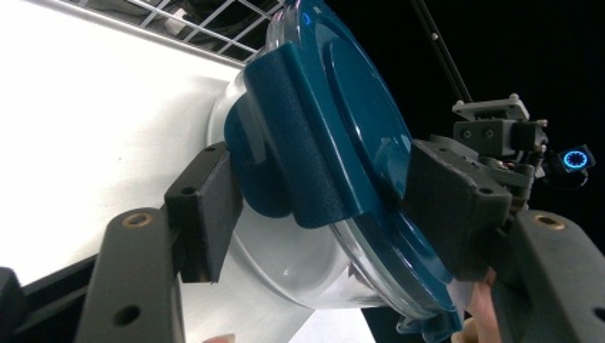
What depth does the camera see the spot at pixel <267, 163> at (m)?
0.122 m

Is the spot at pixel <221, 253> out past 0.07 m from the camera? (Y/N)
Y

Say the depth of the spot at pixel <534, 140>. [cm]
24.4 cm

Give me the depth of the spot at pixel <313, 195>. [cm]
9.6 cm

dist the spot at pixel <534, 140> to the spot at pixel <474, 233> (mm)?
220 mm

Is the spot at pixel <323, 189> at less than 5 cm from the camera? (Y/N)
N

